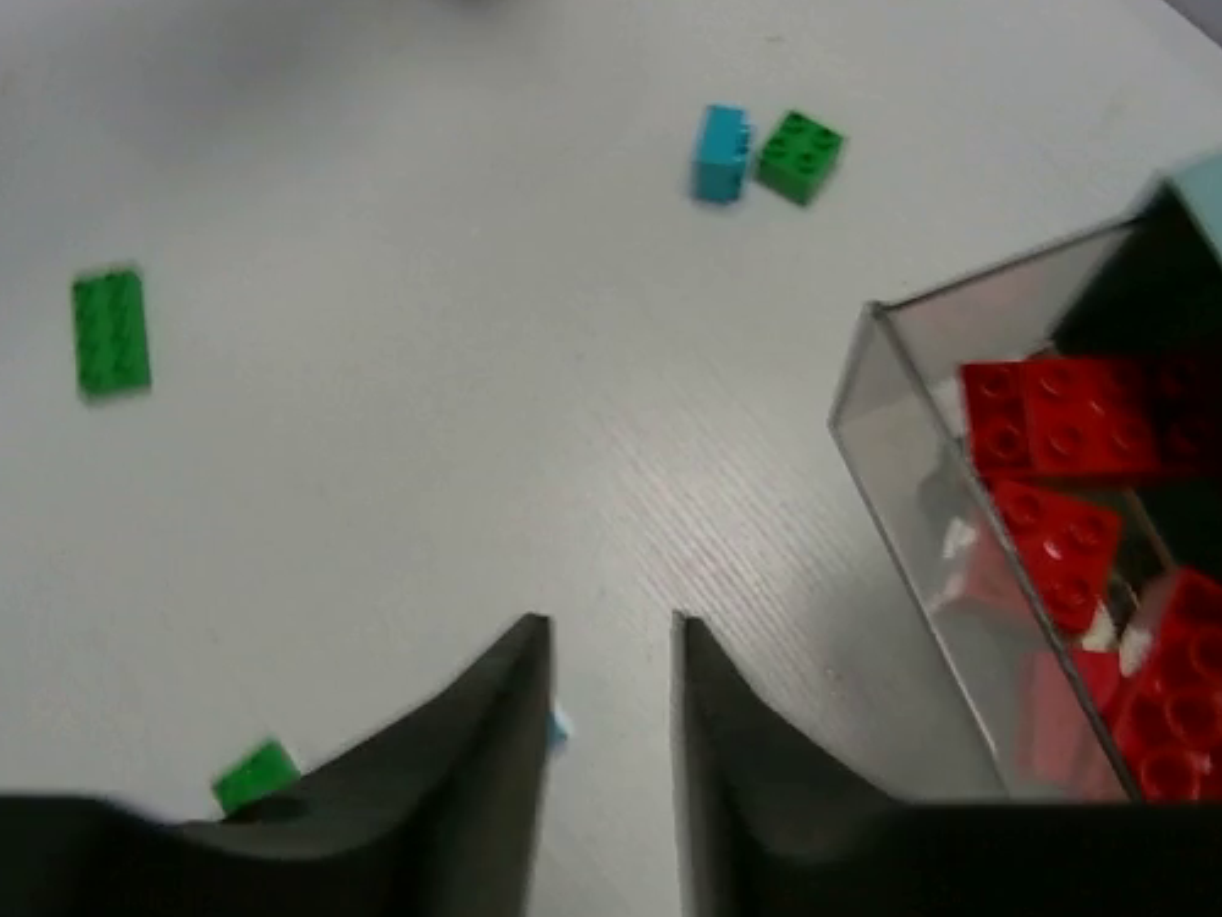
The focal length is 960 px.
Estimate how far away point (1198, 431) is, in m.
0.244
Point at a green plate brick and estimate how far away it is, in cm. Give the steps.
Position in the image: (802, 150)
Edge pixels: (777, 193), (817, 122)
Span in the image = sqrt((817 - 777)^2 + (193 - 122)^2) = 81 px
Actual span: about 3.8 cm
Distance = focal length * actual span / span in the image = 960 * 3.8 / 81 = 45.0 cm
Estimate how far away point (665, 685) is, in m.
0.411
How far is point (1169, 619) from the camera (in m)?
0.232
